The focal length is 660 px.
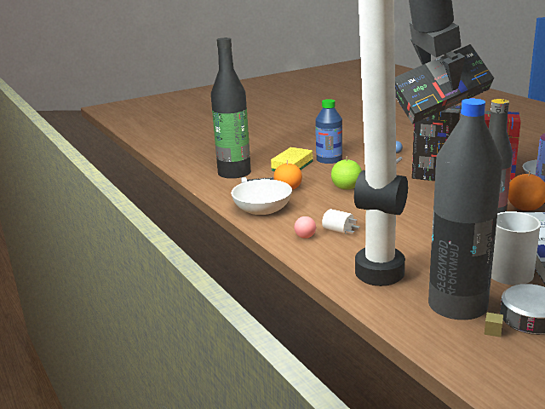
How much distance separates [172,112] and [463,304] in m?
1.272

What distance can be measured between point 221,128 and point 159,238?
2.441 ft

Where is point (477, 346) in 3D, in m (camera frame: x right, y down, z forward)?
(0.278, 0.192, 0.880)

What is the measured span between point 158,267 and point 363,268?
1.368ft

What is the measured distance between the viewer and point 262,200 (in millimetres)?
1350

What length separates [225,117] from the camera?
56.04 inches

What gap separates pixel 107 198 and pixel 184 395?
25.9cm

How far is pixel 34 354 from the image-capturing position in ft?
7.052

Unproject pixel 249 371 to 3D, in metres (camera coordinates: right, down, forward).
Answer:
(-0.020, 0.141, 0.558)

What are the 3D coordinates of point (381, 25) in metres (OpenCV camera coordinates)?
(0.143, -0.234, 0.855)

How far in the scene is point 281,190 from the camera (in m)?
1.344

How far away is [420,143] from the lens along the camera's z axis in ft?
4.561

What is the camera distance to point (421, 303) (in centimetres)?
98.2

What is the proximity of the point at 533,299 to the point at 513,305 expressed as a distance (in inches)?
1.36

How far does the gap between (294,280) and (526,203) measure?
477 mm

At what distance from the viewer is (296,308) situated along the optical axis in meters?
2.308

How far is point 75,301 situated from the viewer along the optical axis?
124.3 cm

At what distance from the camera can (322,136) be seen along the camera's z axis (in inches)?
59.69
